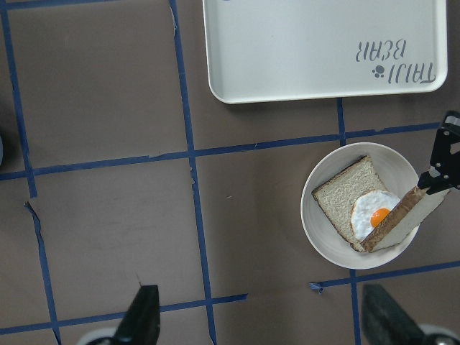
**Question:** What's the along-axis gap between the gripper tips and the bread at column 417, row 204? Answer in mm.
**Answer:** In the gripper's forward direction, the gap from the tips to the bread at column 417, row 204 measures 260 mm.

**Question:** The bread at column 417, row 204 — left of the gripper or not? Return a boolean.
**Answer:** False

